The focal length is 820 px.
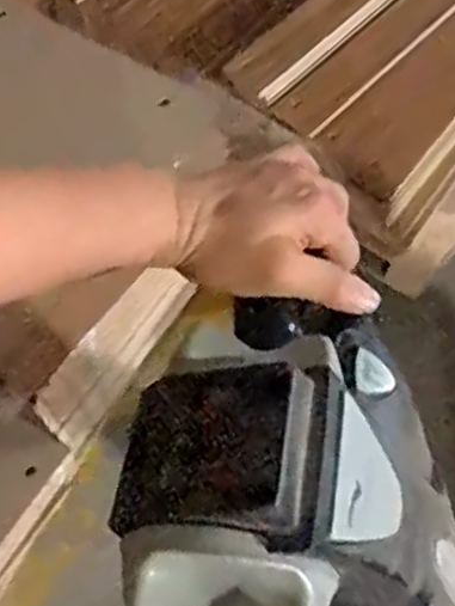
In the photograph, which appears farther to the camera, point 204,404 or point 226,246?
point 226,246

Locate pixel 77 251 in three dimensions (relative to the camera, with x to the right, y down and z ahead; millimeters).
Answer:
(-67, -23, 363)

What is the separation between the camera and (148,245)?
37.9cm

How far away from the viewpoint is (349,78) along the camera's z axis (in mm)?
1353

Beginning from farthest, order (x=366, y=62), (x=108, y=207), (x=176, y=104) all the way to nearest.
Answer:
(x=366, y=62) > (x=176, y=104) > (x=108, y=207)

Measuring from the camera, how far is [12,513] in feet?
3.520

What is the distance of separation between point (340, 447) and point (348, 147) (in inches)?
41.91

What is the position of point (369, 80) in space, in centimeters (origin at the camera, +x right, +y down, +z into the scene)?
(24.1, -37.7, 136.6)

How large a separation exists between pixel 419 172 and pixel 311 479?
113.5 cm

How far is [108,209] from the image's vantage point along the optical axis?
37.2 centimetres

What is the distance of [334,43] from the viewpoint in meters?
1.340

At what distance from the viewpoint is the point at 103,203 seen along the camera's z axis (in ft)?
1.219

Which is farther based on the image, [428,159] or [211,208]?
[428,159]

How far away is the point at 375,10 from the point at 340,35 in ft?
0.269

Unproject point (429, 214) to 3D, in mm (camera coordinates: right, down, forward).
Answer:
(347, -153, 1404)

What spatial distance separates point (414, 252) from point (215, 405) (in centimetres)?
113.1

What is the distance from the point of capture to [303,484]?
30.2cm

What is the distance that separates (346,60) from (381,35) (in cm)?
8.4

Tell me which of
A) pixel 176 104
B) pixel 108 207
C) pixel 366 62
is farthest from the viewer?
pixel 366 62

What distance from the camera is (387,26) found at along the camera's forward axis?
1.372 meters

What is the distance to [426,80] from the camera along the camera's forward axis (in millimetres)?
1379

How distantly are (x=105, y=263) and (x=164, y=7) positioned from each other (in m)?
1.213

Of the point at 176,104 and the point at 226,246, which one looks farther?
the point at 176,104
